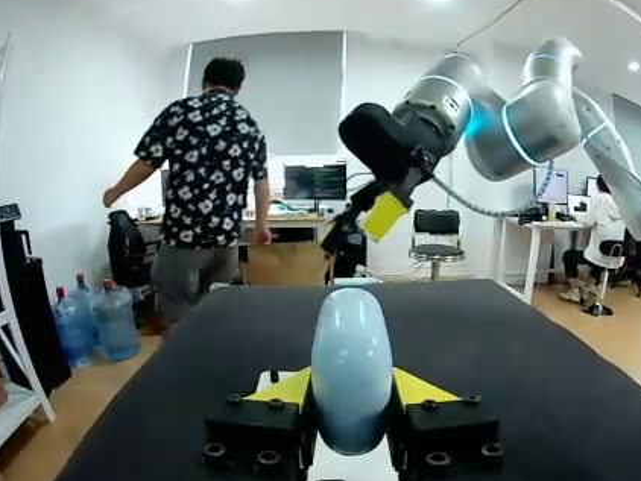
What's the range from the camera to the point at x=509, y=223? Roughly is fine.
2.5 meters, roughly.
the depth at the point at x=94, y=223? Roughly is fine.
2.0 meters.
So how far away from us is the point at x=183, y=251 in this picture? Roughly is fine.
1.2 meters from the camera.
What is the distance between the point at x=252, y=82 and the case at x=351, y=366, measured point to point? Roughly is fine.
3.1 meters or so.
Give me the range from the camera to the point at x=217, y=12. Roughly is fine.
I'd estimate 2.1 meters.
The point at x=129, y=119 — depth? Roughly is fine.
About 2.3 meters from the camera.
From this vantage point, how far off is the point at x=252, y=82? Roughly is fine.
2.7 meters.
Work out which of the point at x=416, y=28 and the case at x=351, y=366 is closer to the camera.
It looks like the case at x=351, y=366 is nearer.
